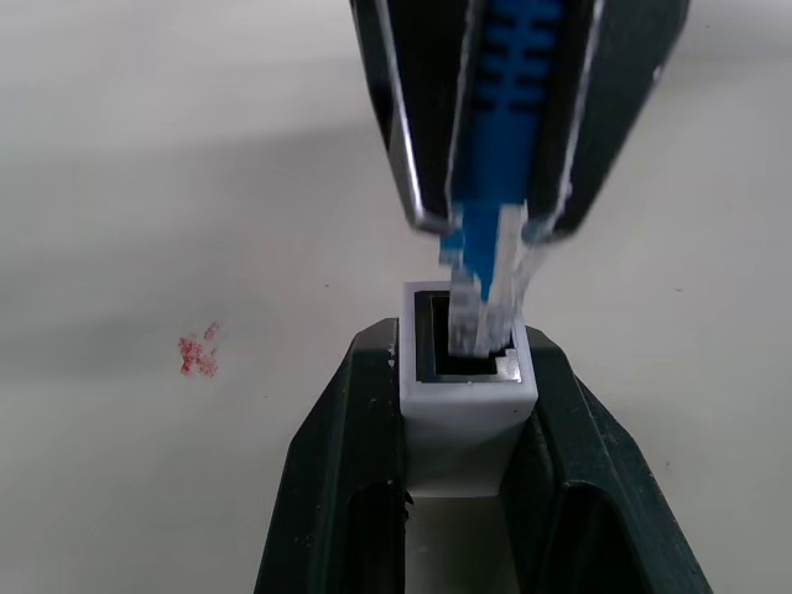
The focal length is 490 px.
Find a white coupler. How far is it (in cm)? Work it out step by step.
Location: (469, 410)
Endpoints: (399, 389), (536, 389)
Apparent span = 536 − 399 = 137 px
Actual span ≈ 1.8 cm
Depth = focal length × actual span / apparent span = 490 × 1.8 / 137 = 6.4 cm
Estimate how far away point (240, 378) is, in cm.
10.6
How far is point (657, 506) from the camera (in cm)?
5.8
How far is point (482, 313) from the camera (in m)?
0.064
